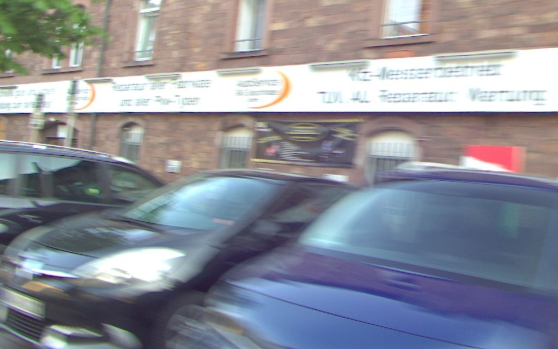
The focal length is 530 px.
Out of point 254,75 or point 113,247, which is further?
point 254,75

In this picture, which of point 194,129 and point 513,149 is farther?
point 194,129

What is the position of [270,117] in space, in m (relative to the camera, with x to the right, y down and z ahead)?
(-0.15, -1.27, 12.65)

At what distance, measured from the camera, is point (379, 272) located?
263 centimetres

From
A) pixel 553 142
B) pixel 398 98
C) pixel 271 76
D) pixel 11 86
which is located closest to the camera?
pixel 553 142

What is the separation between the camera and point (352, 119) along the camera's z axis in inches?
434

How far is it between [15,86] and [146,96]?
26.6 feet

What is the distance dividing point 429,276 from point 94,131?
16.5 m

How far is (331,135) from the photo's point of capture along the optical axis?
1138cm

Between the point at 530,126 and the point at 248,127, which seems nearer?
the point at 530,126

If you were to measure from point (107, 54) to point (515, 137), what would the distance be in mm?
13239

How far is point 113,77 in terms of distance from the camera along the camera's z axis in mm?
17400

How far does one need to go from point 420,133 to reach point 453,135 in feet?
2.23

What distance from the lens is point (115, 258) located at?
3.90m

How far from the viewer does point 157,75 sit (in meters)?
15.5

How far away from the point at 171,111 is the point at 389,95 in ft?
22.4

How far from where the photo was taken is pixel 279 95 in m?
12.3

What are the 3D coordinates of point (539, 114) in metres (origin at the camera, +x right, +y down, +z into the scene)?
(4.33, -0.98, 8.42)

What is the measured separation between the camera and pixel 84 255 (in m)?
4.02

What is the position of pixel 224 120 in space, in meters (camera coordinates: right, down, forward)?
(-1.28, -1.26, 13.68)

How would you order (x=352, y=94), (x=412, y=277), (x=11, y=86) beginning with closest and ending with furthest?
(x=412, y=277) → (x=352, y=94) → (x=11, y=86)

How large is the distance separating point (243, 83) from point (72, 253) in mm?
9516

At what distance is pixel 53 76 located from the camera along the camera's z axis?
1997 centimetres
